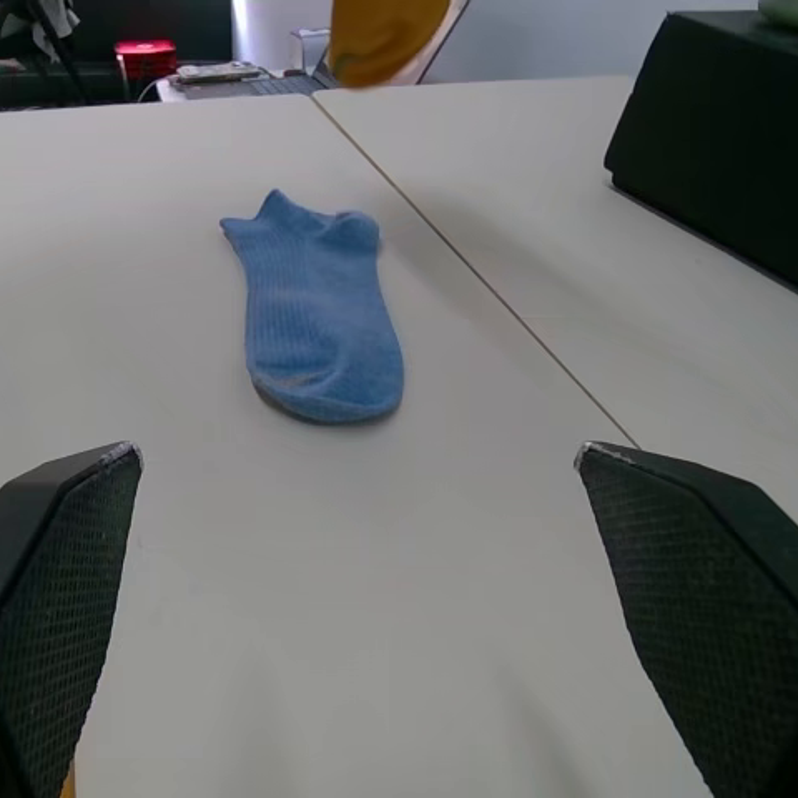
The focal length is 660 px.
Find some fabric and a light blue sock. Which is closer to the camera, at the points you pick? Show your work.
Fabric: at (378, 34), depth ≈ 37.0 cm
Light blue sock: at (321, 341), depth ≈ 32.2 cm
Comparison: 32.2 < 37.0
Answer: light blue sock
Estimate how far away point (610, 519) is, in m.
0.09
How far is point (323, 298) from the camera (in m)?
0.35
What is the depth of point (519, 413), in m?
0.30
